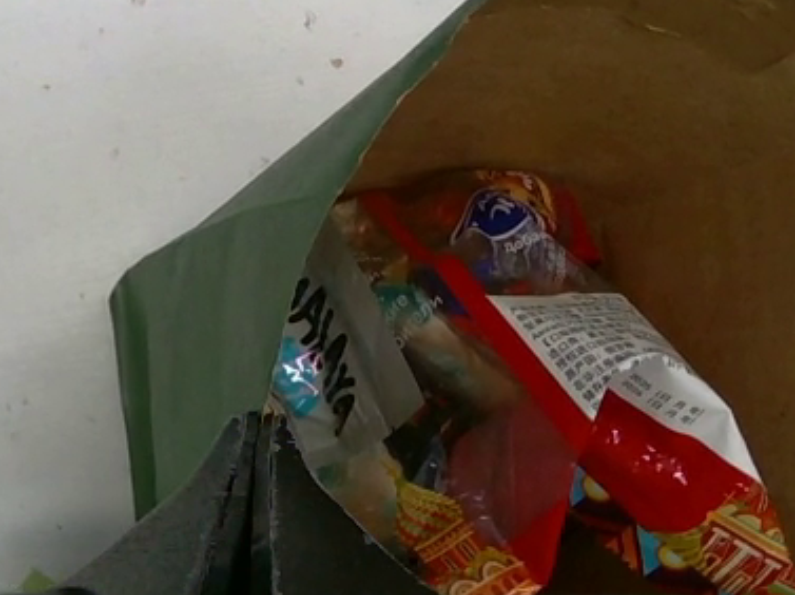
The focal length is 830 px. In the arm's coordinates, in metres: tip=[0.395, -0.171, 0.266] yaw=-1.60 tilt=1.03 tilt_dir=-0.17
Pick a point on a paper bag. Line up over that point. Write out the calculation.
Paper bag: at (751, 112)
Where the gripper would land: (160, 428)
Error right in the picture ≈ 0.155 m
Error up in the picture ≈ 0.093 m
Picture right, in the arm's axes = (cos(yaw), sin(yaw)) = (cos(-1.60), sin(-1.60)) = (-0.029, -1.000)
Picture up, in the arm's axes = (-sin(yaw), cos(yaw)) = (1.000, -0.029)
Move = error right × picture right + error up × picture up = 0.155 × (-0.029, -1.000) + 0.093 × (1.000, -0.029) = (0.089, -0.158) m
Goal = tip + move = (0.395, -0.171) + (0.089, -0.158) = (0.484, -0.329) m
Length of the move = √(0.089² + (-0.158)²) = 0.181 m
Lined up to begin with (within 0.02 m)? 0.181 ≥ 0.02, so no
